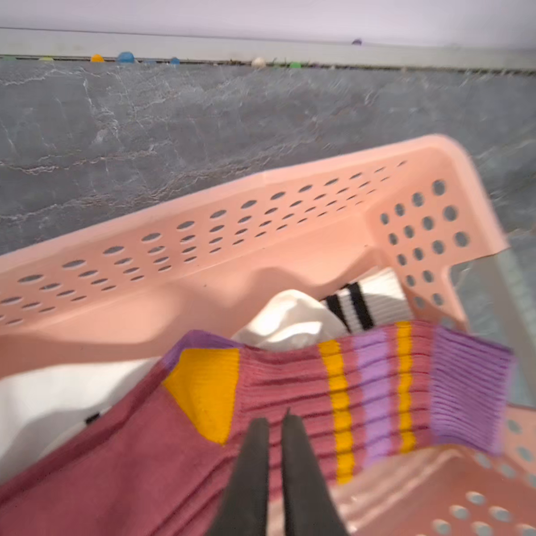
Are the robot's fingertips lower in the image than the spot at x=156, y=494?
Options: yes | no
no
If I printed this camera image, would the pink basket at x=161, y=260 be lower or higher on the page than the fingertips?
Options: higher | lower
higher
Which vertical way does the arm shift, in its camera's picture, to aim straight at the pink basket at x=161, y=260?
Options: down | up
up
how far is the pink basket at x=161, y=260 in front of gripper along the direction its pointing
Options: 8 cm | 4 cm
8 cm
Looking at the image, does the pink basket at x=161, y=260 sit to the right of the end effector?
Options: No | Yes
No
